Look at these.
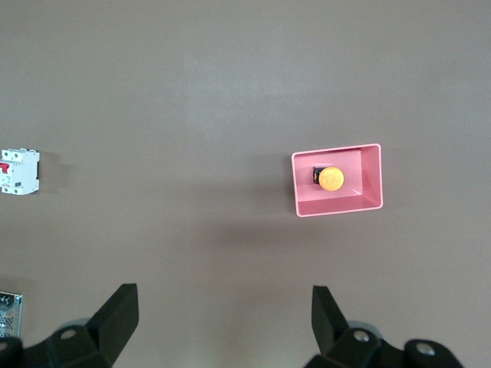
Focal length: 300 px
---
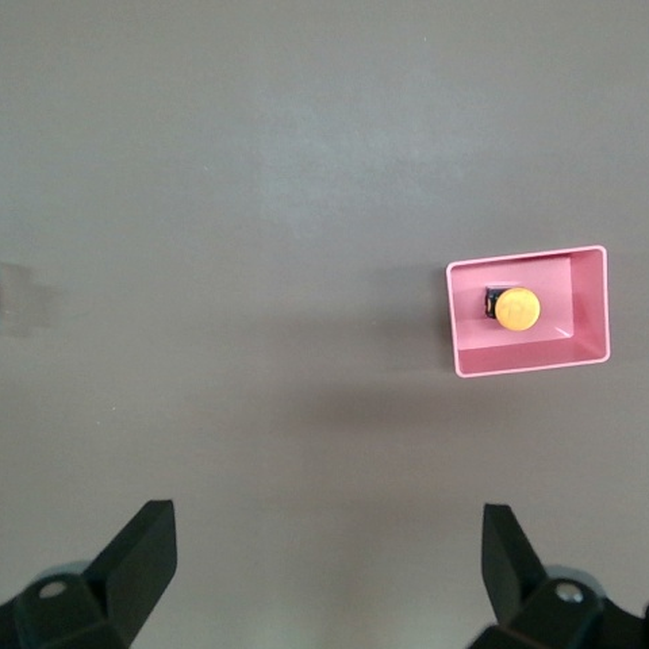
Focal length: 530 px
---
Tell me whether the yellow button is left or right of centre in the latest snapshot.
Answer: right
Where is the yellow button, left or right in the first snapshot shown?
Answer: right
